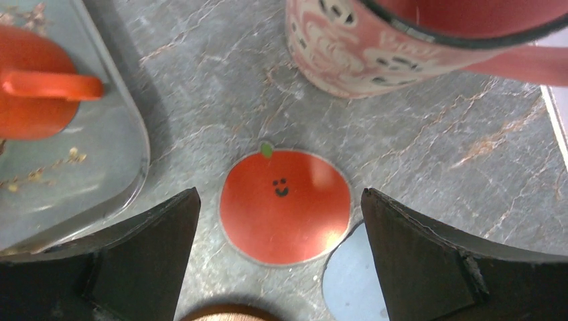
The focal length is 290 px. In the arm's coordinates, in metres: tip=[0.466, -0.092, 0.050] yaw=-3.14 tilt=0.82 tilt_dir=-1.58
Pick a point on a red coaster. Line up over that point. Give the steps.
Red coaster: pixel (285, 210)
Going straight down, the gripper lands at: (279, 183)
Gap right in the picture ≈ 0.004 m
Gap up in the picture ≈ -0.017 m
Picture right, in the arm's axes = (cos(yaw), sin(yaw)) = (cos(-3.14), sin(-3.14)) = (-1.000, -0.002)
Picture up, in the arm's axes = (-sin(yaw), cos(yaw)) = (0.002, -1.000)
Move = gap right × picture right + gap up × picture up = 0.004 × (-1.000, -0.002) + (-0.017) × (0.002, -1.000) = (-0.004, 0.017) m
Goal = tip + move = (0.466, -0.092) + (-0.004, 0.017) = (0.462, -0.075) m
Distance to move = √((-0.004)² + 0.017²) = 0.017 m
Lined up to begin with (within 0.02 m)? 0.017 < 0.02, so yes
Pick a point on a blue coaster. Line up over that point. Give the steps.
Blue coaster: pixel (353, 297)
Going straight down, the gripper lands at: (279, 183)
Gap right in the picture ≈ 0.051 m
Gap up in the picture ≈ -0.078 m
Picture right, in the arm's axes = (cos(yaw), sin(yaw)) = (cos(-3.14), sin(-3.14)) = (-1.000, -0.002)
Picture up, in the arm's axes = (-sin(yaw), cos(yaw)) = (0.002, -1.000)
Move = gap right × picture right + gap up × picture up = 0.051 × (-1.000, -0.002) + (-0.078) × (0.002, -1.000) = (-0.051, 0.078) m
Goal = tip + move = (0.466, -0.092) + (-0.051, 0.078) = (0.415, -0.014) m
Distance to move = √((-0.051)² + 0.078²) = 0.093 m
Lined up to begin with (within 0.02 m)? 0.093 ≥ 0.02, so no
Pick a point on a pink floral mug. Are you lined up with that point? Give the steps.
Pink floral mug: pixel (370, 46)
Going straight down, the gripper lands at: (279, 183)
Gap right in the picture ≈ 0.025 m
Gap up in the picture ≈ 0.055 m
Picture right, in the arm's axes = (cos(yaw), sin(yaw)) = (cos(-3.14), sin(-3.14)) = (-1.000, -0.002)
Picture up, in the arm's axes = (-sin(yaw), cos(yaw)) = (0.002, -1.000)
Move = gap right × picture right + gap up × picture up = 0.025 × (-1.000, -0.002) + 0.055 × (0.002, -1.000) = (-0.025, -0.055) m
Goal = tip + move = (0.466, -0.092) + (-0.025, -0.055) = (0.441, -0.147) m
Distance to move = √((-0.025)² + (-0.055)²) = 0.060 m
Lined up (within 0.02 m)? 0.060 ≥ 0.02, so no
